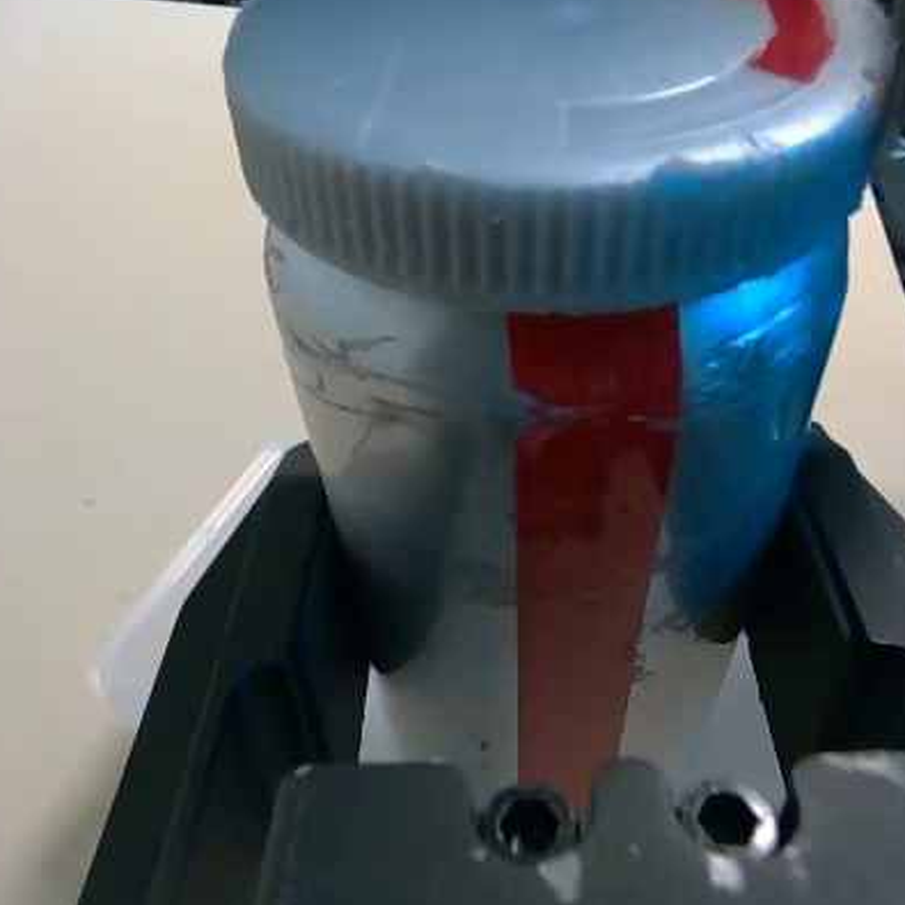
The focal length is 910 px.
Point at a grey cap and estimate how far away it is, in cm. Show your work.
Location: (518, 106)
Endpoints: (232, 108), (874, 108)
Size in the image = 874 - 232 = 642 px
Actual size ≈ 4.3 cm
Depth = focal length · actual size / size in the image = 910 · 4.3 / 642 = 6.1 cm
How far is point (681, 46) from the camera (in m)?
0.063
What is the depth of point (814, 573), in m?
0.083
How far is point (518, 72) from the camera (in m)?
0.061
